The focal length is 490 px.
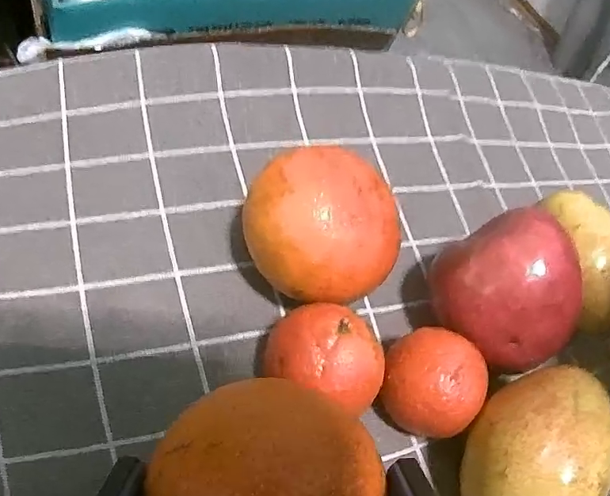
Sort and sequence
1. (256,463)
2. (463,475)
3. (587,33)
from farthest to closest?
(587,33) → (463,475) → (256,463)

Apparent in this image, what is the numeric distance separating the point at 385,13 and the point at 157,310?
0.404 m

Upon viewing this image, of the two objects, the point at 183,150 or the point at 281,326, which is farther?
the point at 183,150

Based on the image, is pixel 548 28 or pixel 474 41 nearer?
pixel 474 41

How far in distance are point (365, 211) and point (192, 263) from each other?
7.8cm

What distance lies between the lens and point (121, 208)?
0.207 m

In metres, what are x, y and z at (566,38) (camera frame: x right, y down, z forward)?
(0.807, -0.683, 1.253)

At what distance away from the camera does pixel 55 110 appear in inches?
8.52

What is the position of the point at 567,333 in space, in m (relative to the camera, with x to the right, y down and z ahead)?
(0.114, 0.032, 0.186)

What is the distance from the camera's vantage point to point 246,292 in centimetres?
20.8

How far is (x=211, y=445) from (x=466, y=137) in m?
0.271

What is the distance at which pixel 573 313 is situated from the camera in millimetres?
184

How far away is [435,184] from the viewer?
278 millimetres

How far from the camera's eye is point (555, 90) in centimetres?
36.2

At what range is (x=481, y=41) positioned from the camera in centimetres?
123.6

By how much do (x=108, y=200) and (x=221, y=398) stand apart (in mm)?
138

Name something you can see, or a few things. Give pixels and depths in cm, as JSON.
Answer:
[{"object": "teal box", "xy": [228, 16], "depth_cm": 38.4}, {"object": "red apple", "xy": [505, 288], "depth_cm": 18.1}, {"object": "grey checked cloth", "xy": [108, 200], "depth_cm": 20.7}]

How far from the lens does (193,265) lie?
0.676 feet
